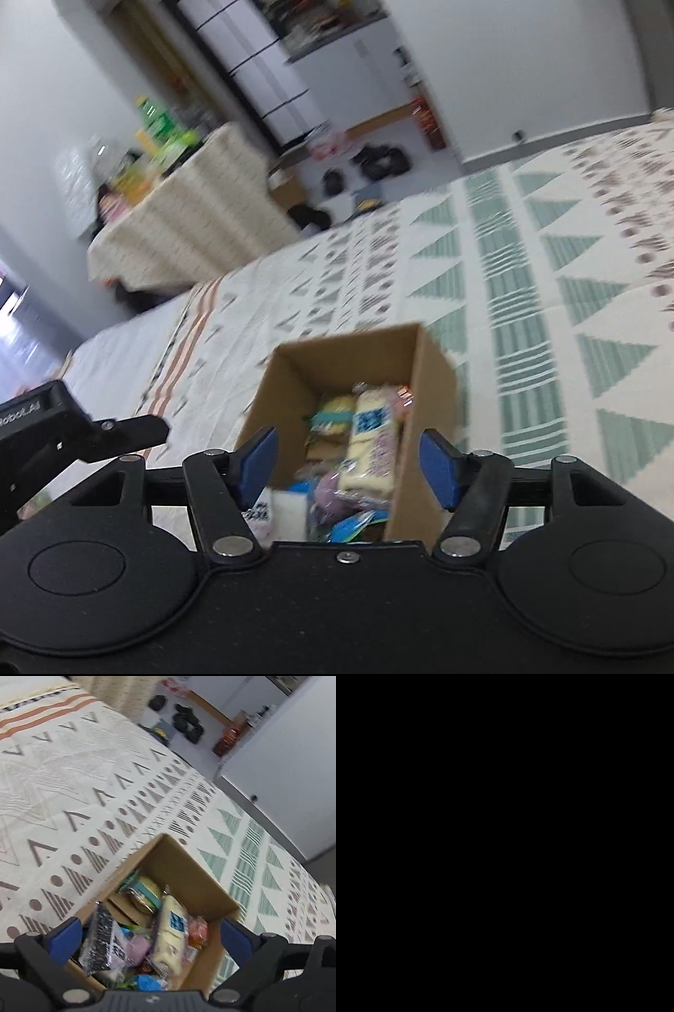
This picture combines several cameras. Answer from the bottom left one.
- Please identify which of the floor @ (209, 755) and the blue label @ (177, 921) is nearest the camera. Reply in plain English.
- Of the floor @ (209, 755) and the blue label @ (177, 921), the camera is closer to the blue label.
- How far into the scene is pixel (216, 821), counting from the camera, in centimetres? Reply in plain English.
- The estimated depth of pixel (216, 821) from the camera is 60.0 cm.
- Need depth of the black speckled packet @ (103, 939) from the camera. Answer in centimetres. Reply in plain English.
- Relative to the camera, the black speckled packet @ (103, 939) sits at a depth of 20.5 cm.
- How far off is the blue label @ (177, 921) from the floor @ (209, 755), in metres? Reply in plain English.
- The direct distance between the floor @ (209, 755) and the blue label @ (177, 921) works out to 1.708 m.
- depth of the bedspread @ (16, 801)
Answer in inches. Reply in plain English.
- The range from the camera to the bedspread @ (16, 801) is 13.3 in.
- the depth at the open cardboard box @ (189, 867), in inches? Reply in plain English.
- Measured from the camera, the open cardboard box @ (189, 867) is 13.2 in away.
